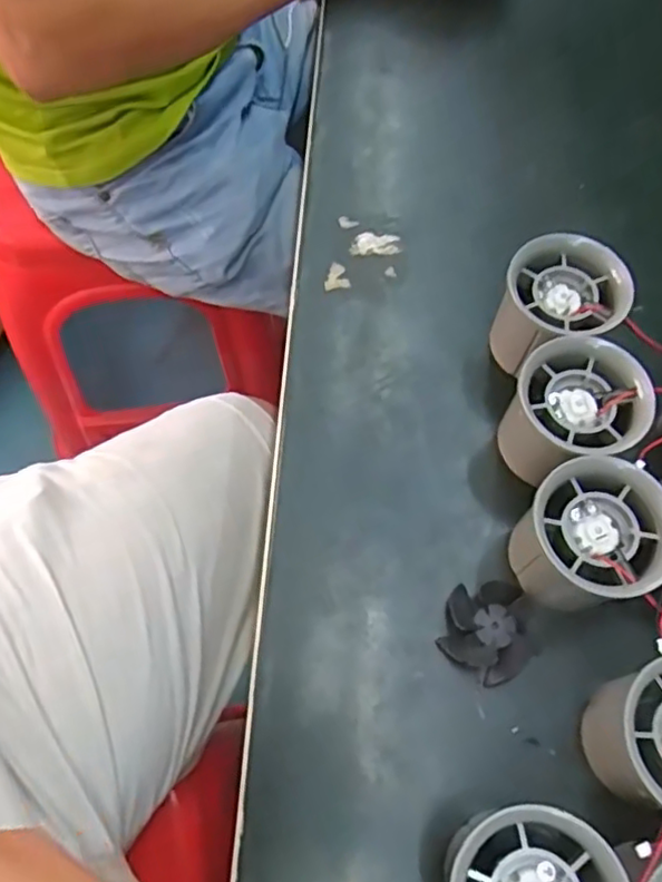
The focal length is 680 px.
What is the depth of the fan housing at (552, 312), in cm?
33.2
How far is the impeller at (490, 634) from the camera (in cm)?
29.3
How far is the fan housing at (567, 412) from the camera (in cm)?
30.9
